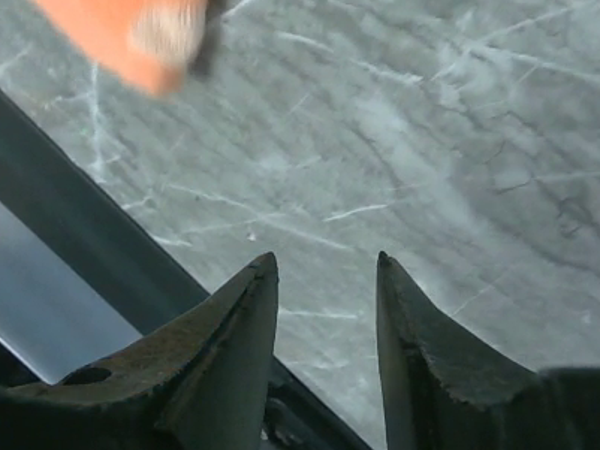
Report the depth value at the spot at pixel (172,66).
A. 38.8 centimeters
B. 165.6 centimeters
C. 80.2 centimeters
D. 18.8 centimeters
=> D.
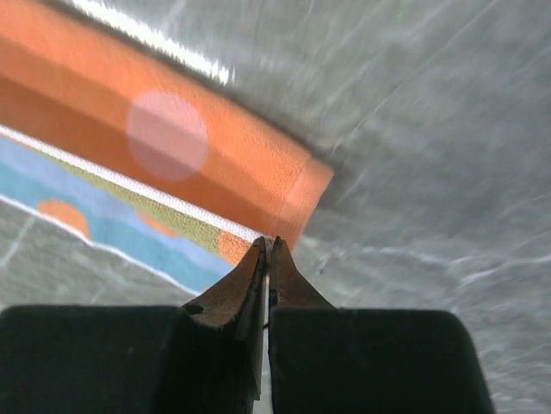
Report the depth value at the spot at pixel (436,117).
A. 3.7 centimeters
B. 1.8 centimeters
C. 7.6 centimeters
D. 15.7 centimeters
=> D.
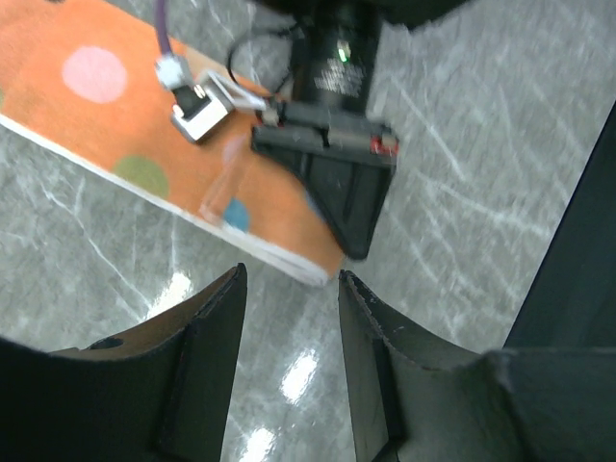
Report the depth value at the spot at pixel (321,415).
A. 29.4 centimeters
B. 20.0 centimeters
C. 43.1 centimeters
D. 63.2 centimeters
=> A.
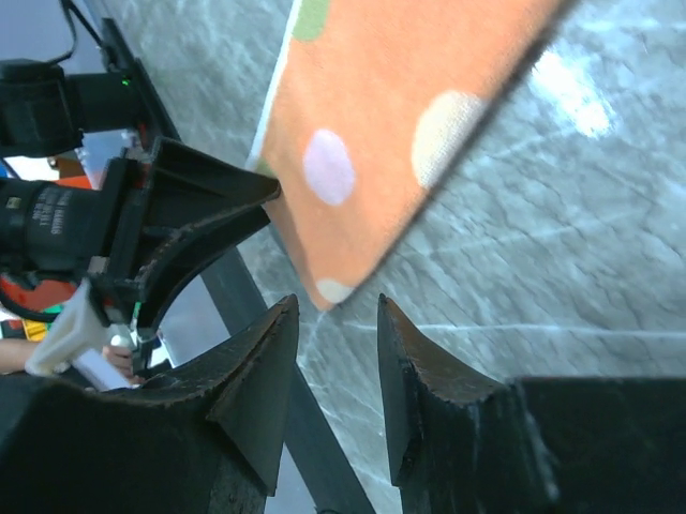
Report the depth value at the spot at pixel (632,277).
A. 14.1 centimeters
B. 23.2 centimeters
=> A.
